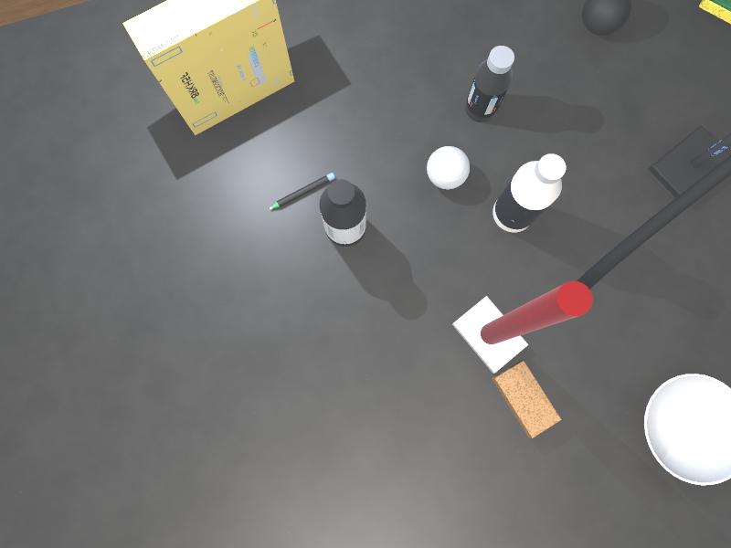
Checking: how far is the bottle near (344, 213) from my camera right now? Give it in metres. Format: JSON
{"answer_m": 0.652}
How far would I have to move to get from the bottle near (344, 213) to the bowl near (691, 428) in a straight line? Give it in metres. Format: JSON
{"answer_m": 0.513}
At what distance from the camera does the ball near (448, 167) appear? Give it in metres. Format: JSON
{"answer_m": 0.729}
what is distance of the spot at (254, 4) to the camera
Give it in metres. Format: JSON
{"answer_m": 0.628}
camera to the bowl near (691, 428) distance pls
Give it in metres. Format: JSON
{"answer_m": 0.715}
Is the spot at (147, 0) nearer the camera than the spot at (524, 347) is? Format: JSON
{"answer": false}
